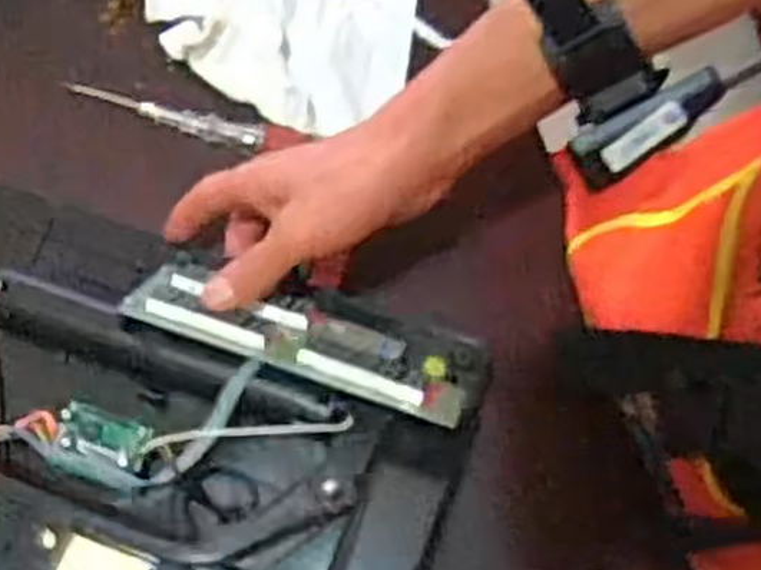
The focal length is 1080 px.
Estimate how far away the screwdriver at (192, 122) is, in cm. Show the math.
Edges: (68, 92), (289, 140)
True span parallel to the image plane ≈ 13.7 cm
Span in the image = √((289 − 68)² + (140 − 92)²) = 226 px
Depth = focal length × true span ÷ span in the image = 1080 × 13.7 ÷ 226 = 65.5 cm
